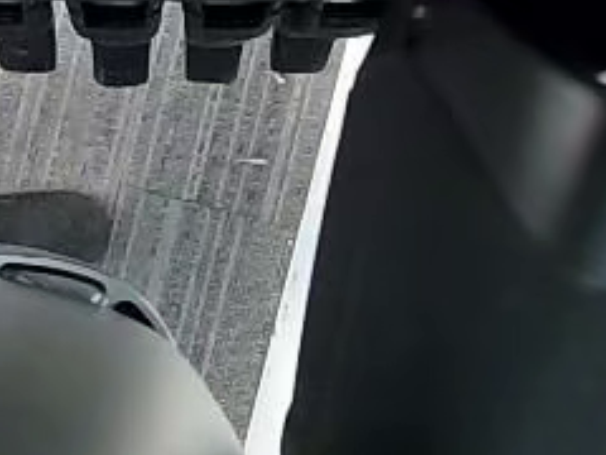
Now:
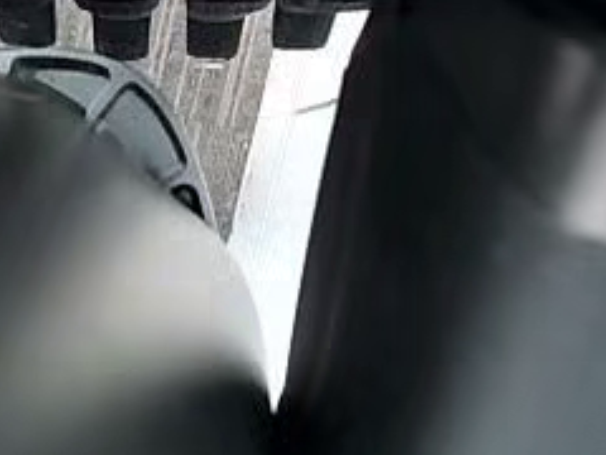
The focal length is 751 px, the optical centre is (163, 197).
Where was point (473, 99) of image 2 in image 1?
on the gripper
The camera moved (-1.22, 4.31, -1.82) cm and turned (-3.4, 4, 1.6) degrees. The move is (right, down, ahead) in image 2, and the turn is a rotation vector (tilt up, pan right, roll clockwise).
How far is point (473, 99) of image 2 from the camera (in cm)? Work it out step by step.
Same point in image 1: it moves with the camera, so can't triangulate
Estimated depth ≈ 4.1 cm
